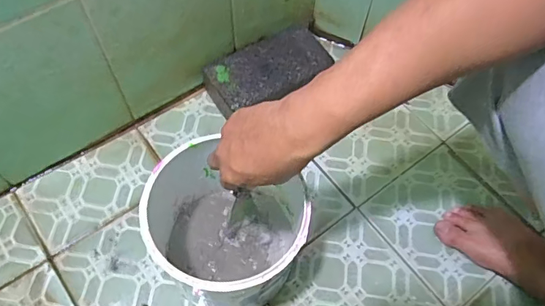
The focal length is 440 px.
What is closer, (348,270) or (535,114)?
(535,114)

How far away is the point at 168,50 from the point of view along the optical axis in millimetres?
677

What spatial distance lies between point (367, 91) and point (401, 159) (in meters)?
0.413

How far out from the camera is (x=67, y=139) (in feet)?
2.216

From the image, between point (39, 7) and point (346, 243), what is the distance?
501mm

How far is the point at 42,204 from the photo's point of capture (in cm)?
65.7

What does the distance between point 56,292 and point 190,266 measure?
189 mm

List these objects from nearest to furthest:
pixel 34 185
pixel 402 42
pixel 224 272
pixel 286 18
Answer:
pixel 402 42, pixel 224 272, pixel 34 185, pixel 286 18

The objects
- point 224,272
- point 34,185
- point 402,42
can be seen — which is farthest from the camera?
point 34,185

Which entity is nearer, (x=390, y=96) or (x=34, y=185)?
(x=390, y=96)

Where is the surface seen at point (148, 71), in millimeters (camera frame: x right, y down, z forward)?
(-190, -124, 677)

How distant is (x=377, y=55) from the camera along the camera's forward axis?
0.339m

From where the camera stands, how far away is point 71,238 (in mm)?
635

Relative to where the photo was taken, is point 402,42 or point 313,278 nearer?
point 402,42

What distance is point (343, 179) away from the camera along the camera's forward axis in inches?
27.65

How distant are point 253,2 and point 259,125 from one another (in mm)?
380

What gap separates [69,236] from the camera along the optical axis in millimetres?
636

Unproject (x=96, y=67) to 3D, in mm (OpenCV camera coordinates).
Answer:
(-239, -117, 601)

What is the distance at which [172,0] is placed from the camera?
61.1cm

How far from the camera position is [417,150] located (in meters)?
0.738

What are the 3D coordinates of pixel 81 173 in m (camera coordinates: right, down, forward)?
(-0.298, 0.032, 0.688)

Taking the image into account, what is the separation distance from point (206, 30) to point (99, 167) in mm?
275

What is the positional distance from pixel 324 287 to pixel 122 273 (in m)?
0.285
